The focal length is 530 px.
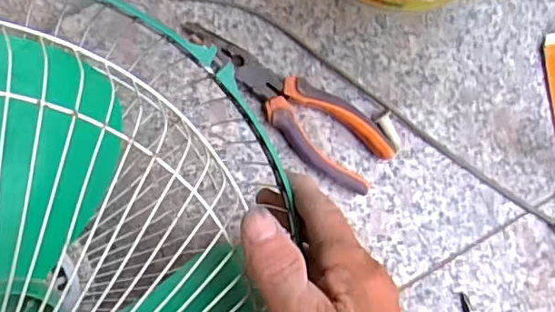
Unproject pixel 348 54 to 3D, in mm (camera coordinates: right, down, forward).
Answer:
(56, -80, 420)

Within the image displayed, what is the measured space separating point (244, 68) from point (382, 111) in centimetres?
11.4

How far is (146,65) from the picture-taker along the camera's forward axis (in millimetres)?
399

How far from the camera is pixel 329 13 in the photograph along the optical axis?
1.370 ft

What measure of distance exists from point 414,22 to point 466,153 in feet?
0.37

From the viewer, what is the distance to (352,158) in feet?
1.39

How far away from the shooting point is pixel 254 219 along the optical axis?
24.0 centimetres

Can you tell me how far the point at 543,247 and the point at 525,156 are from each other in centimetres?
7.7

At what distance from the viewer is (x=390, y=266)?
16.83 inches

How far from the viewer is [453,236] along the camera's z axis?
43.5cm

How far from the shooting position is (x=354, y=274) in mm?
241

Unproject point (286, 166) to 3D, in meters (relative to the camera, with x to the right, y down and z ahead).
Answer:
(0.007, 0.008, 0.417)

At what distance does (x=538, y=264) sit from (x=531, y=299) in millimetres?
30

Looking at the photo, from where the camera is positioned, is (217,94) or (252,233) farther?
(217,94)

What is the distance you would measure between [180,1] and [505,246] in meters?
0.32

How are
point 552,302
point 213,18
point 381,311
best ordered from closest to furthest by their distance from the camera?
point 381,311, point 213,18, point 552,302

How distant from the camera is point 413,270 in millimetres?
430

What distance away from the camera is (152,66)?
40.0 centimetres

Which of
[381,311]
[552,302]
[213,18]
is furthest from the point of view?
[552,302]

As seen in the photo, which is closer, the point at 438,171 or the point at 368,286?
the point at 368,286

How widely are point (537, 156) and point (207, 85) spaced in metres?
0.28

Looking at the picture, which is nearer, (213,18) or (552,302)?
(213,18)

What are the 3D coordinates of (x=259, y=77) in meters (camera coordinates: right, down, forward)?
(-0.014, -0.058, 0.397)
